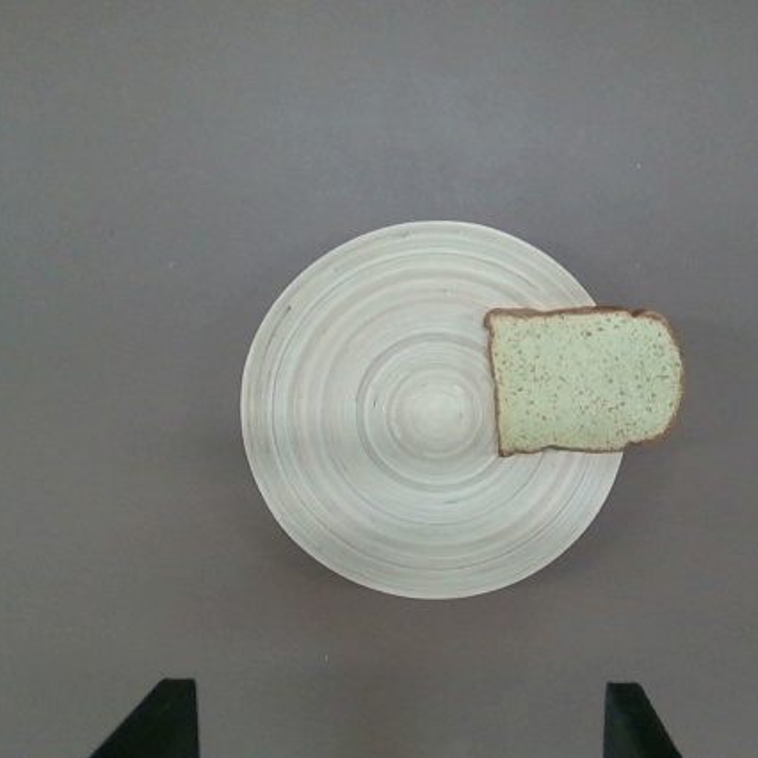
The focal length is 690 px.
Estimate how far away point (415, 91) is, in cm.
51.3
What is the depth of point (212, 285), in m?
0.54
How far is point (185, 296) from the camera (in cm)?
54.5
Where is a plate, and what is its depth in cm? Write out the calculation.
Position in the image: (381, 472)
Edges: (393, 226), (458, 596)
Span in pixels = √((458 − 393)² + (596 − 226)²) = 376 px
Physical span ≈ 29.6 cm
Distance = focal length × physical span / span in pixels = 690 × 29.6 / 376 = 54.3 cm
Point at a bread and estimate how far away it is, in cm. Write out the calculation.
Position in the image: (588, 378)
Edges: (494, 383), (683, 374)
Span in pixels = √((683 − 494)² + (383 − 374)²) = 189 px
Physical span ≈ 13.9 cm
Distance = focal length × physical span / span in pixels = 690 × 13.9 / 189 = 50.7 cm
